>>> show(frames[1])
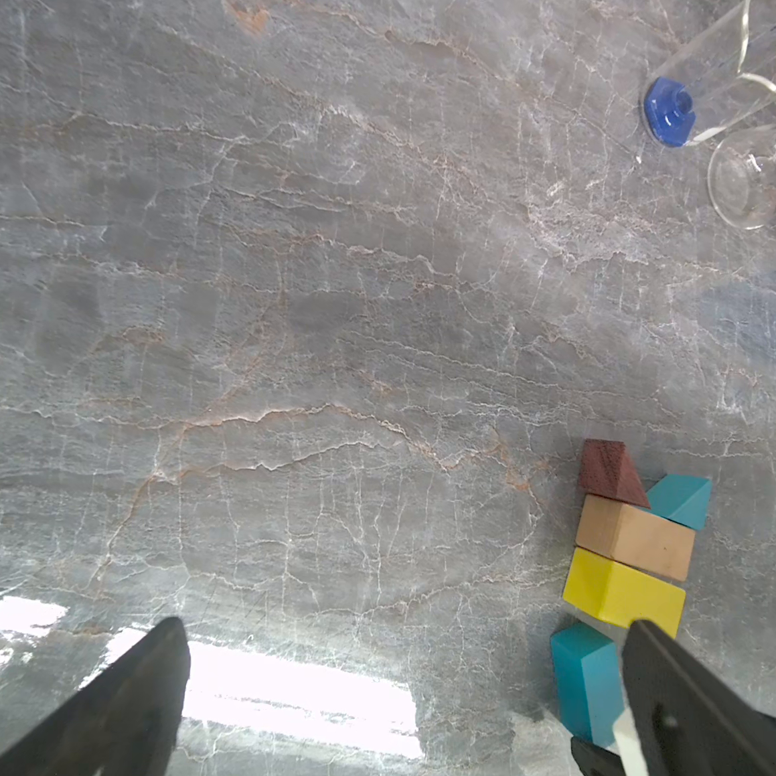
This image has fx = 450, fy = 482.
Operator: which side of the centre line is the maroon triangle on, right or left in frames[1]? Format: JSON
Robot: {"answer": "right"}
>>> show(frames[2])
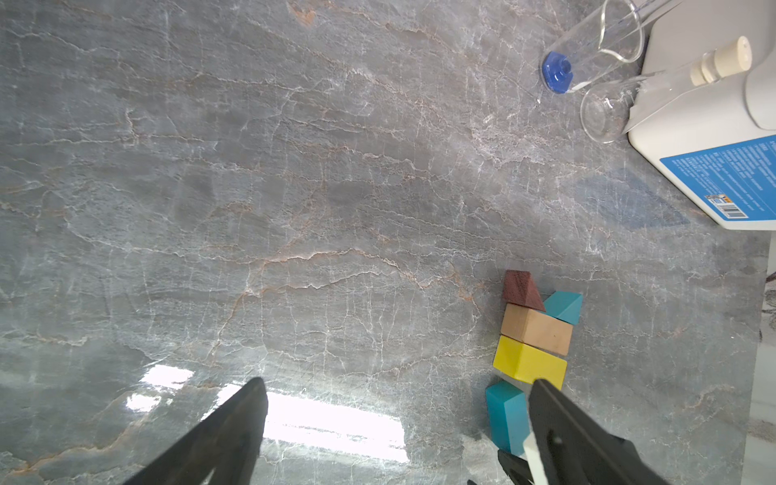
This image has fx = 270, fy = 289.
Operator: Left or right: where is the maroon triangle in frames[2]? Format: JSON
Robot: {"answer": "right"}
